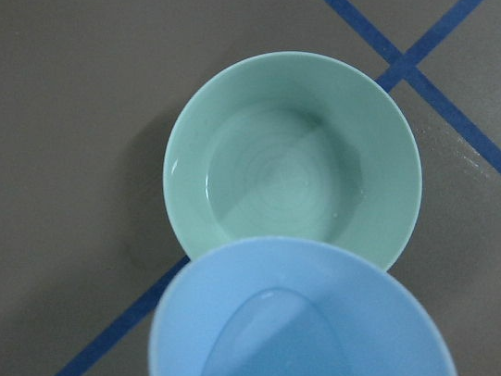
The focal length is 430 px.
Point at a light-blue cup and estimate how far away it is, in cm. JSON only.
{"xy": [270, 316], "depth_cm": 15.8}
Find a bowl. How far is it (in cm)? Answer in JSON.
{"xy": [289, 145], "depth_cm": 23.6}
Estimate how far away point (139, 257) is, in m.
0.24
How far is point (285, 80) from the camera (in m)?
0.22
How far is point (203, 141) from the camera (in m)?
0.23
